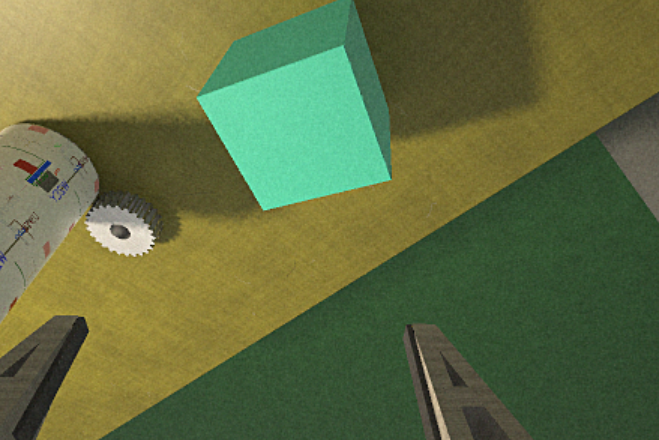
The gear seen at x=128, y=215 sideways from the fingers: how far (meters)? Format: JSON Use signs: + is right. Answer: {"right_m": -0.102}
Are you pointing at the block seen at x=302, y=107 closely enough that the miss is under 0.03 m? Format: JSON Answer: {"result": true}
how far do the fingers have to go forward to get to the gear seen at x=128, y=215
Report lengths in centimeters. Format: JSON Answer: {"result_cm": 17.3}
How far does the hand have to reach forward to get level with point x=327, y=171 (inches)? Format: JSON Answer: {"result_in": 4.0}
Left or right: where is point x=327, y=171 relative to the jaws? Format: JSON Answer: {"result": "right"}
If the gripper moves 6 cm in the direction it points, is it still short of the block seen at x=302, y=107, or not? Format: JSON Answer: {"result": true}
